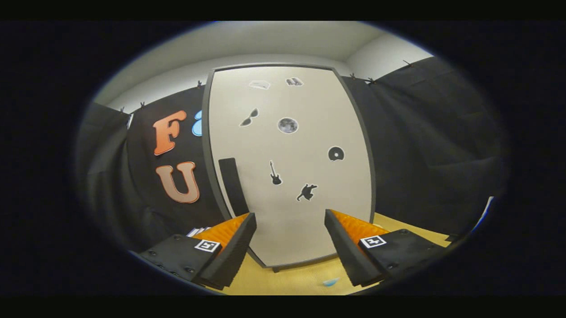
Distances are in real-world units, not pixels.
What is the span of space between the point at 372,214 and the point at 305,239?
0.669ft

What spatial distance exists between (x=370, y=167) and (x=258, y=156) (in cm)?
28.1

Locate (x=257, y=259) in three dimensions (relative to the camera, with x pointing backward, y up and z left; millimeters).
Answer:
(-277, -284, 66)

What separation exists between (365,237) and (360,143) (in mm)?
310

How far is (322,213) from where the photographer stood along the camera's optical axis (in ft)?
1.009

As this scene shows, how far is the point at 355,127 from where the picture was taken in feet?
1.105

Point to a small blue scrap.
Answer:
(331, 281)

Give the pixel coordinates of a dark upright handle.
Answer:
(233, 185)

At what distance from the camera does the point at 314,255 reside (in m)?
0.304

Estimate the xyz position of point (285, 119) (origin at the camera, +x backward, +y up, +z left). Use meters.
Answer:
(-0.307, 0.097, -0.006)

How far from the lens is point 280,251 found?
0.949ft

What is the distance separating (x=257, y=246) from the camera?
28.0cm

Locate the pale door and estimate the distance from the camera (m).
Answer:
(289, 167), 0.300 m

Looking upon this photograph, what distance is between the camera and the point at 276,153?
0.976ft

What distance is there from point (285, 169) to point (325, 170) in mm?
89

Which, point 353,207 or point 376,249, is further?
point 353,207

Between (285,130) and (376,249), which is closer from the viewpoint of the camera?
(376,249)

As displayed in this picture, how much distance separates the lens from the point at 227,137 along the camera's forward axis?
283 millimetres

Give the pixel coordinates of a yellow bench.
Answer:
[307, 277]

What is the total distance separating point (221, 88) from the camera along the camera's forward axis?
0.291 meters
